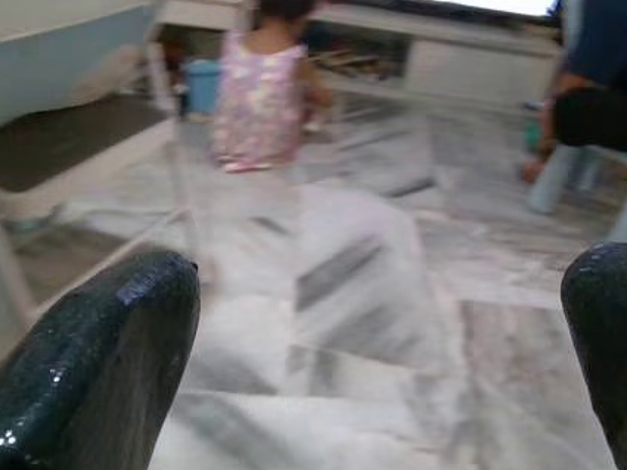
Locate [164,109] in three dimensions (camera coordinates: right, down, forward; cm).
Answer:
(-26.3, -22.1, 106.9)

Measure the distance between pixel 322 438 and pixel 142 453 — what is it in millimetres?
963

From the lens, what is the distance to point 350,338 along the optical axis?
120.4 cm

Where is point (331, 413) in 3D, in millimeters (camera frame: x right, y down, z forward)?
(31, 312, 1040)

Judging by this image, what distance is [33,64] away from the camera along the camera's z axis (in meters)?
0.851

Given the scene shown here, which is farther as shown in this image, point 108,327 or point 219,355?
point 219,355

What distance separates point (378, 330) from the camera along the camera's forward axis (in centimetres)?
123.0

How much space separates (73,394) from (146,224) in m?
1.440

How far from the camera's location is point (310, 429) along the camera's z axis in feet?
3.309

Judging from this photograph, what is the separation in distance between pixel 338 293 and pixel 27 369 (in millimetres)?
1260

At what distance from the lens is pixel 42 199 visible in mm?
841

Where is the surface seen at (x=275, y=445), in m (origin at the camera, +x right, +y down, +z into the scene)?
(-0.062, 0.345, 0.974)

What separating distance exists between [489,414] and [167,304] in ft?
3.602

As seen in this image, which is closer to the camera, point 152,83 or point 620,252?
point 620,252

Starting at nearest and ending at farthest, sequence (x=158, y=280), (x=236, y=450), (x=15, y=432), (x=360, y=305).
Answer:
(x=15, y=432)
(x=158, y=280)
(x=236, y=450)
(x=360, y=305)

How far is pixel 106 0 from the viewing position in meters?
0.865

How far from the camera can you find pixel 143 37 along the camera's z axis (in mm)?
1022

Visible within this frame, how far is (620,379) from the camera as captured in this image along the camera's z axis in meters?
0.083

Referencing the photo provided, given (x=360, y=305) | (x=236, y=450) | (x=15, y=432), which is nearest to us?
(x=15, y=432)

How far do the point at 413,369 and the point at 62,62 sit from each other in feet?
2.649

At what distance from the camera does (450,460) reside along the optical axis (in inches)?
38.90

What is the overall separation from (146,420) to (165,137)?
1.015 metres

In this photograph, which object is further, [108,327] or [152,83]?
[152,83]
